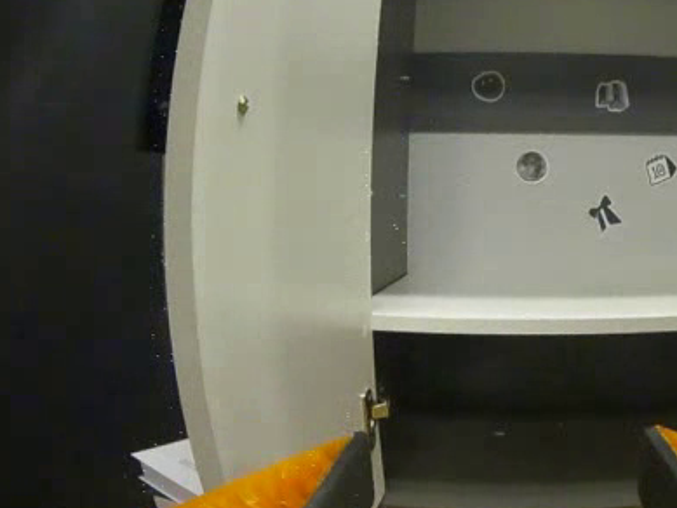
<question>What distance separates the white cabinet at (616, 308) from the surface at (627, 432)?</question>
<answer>241 millimetres.</answer>
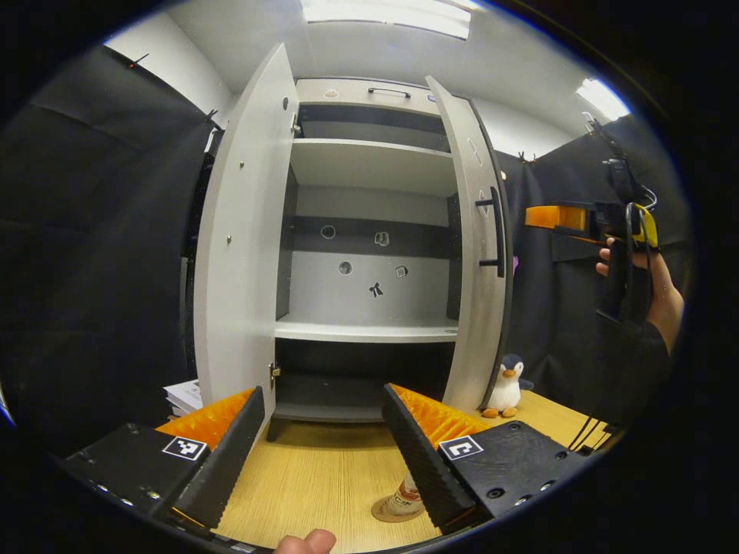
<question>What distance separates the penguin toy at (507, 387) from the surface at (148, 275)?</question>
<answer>1244 millimetres.</answer>
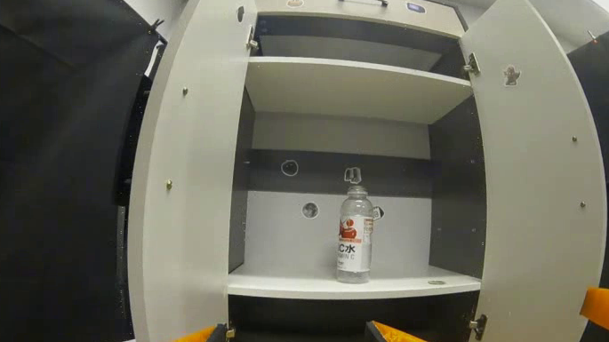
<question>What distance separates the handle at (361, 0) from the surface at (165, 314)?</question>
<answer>712 millimetres.</answer>
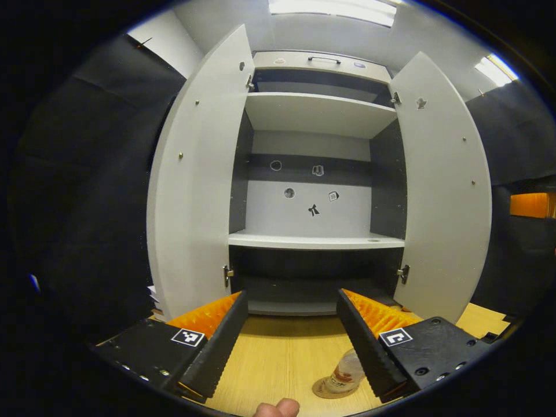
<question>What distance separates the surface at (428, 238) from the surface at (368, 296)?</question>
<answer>272 millimetres.</answer>
